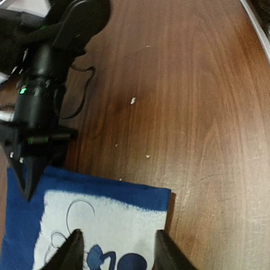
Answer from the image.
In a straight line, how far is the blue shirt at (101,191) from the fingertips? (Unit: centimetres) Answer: Distance is 9.7 centimeters.
